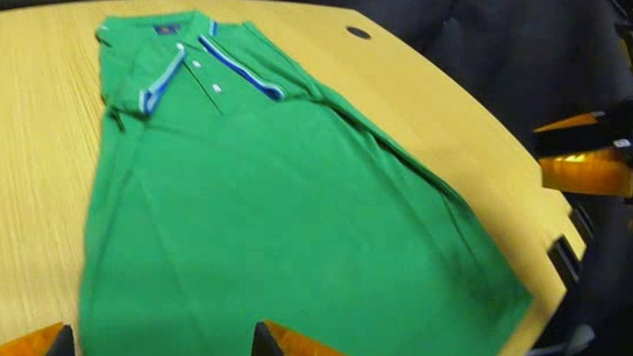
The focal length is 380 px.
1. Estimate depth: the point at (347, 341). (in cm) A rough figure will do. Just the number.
22
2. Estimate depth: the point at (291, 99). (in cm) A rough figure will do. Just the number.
38
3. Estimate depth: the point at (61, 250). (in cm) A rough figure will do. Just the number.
18
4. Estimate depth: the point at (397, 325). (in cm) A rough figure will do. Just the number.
24
